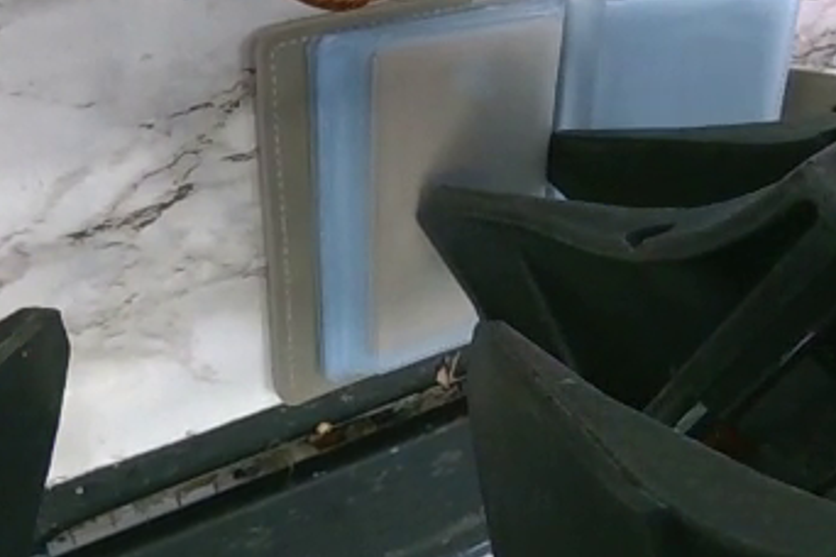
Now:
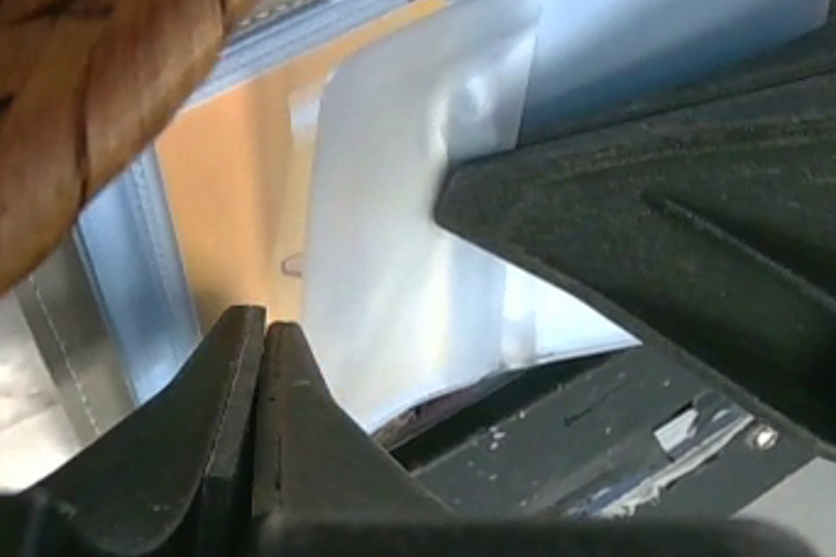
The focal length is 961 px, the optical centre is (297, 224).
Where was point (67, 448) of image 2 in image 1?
[237, 314]
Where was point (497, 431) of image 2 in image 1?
hidden
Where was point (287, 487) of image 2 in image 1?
on the gripper
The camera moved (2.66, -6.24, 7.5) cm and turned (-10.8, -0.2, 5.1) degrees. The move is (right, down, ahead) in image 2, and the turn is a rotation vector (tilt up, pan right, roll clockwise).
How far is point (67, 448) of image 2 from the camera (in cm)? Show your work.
Match in image 1: (237, 314)
Lens distortion: small
Without the rotation = (237, 314) rotated by (10.8, 0.2, -5.1) degrees = (241, 137)
Shift in y = 137 - 448 = -311 px
Pixels from centre = 137 - 224 = -87 px
Depth = (focal length * move down - pixels from centre * move ahead) / shift = (961 * (-6.24) - (-87) * 7.5) / (-311) = (-5996.64 - (-652.5)) / (-311) = -5344.14 / (-311) = 17.2 cm
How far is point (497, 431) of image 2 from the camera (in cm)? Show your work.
Match in image 1: hidden, so can't triangulate
Depth by eye: about 24.5 cm
